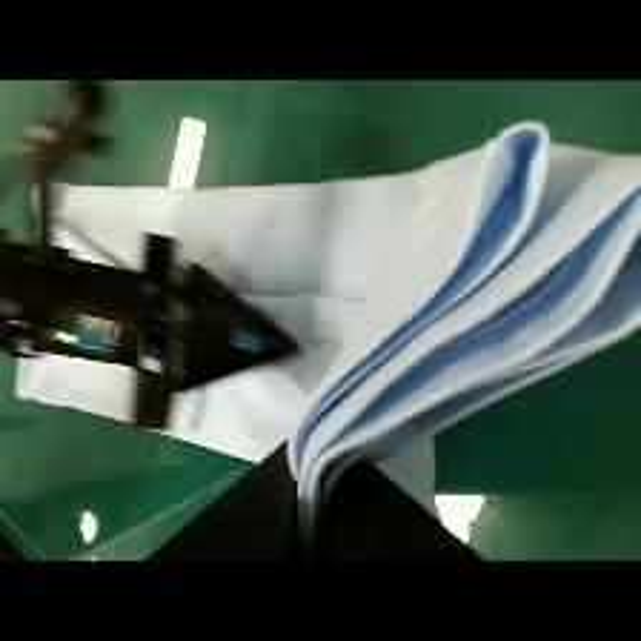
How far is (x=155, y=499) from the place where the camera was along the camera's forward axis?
1.858 feet

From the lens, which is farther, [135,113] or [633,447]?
[135,113]

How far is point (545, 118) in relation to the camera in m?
0.346

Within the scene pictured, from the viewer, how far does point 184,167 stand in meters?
0.518

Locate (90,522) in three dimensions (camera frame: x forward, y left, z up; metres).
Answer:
(0.634, 0.182, -0.161)

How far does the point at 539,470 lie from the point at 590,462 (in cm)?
2.7

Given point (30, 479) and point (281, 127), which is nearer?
point (281, 127)

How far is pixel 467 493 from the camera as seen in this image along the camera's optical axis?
384mm

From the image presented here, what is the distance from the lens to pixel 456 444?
1.273ft

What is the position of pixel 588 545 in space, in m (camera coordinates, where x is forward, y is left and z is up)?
(0.342, -0.161, -0.098)

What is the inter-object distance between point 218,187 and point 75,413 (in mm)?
284

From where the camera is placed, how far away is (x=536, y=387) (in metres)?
0.358

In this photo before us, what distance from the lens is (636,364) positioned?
0.325m

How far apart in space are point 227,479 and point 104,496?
0.171 m

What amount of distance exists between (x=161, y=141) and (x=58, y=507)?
0.379m

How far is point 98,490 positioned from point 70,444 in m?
0.061

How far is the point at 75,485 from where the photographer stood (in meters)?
0.648

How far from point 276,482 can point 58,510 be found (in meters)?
0.594

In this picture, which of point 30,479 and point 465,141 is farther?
point 30,479

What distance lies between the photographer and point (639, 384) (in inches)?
12.77

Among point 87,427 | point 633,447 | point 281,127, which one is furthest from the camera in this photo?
point 87,427

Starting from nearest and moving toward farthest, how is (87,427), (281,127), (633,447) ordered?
(633,447) < (281,127) < (87,427)

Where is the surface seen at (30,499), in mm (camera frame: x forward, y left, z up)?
(706, 267, -154)
